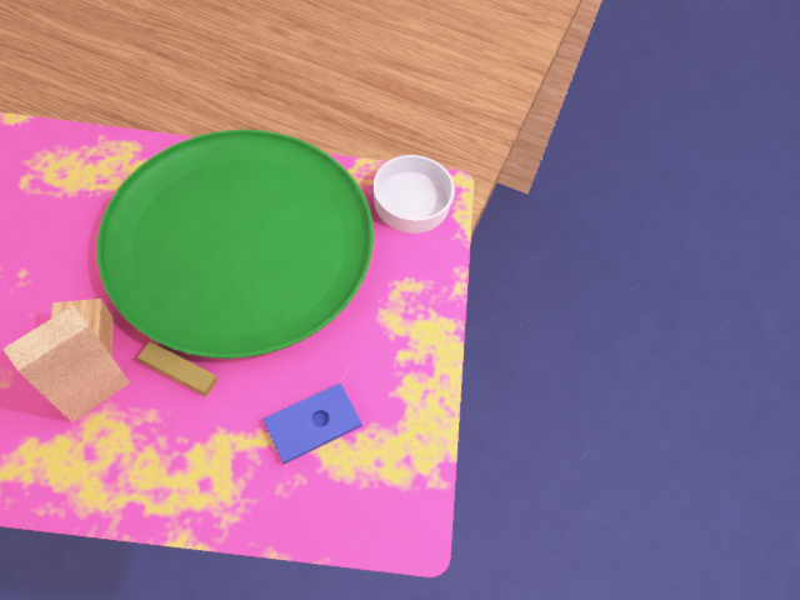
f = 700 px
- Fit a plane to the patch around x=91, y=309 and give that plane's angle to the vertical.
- 90°.
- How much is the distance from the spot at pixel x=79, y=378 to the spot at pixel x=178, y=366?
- 7.9 cm.
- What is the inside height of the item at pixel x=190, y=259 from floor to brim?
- 1.5 cm.
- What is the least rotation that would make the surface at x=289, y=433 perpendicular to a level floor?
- 90°.
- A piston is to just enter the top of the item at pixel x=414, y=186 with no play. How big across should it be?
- 7.4 cm.
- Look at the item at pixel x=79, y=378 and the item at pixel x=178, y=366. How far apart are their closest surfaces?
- 1.6 cm.
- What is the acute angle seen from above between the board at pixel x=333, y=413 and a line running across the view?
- 28°.
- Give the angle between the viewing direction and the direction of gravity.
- 29°.
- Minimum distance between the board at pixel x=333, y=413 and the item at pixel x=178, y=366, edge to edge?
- 5.2 cm.
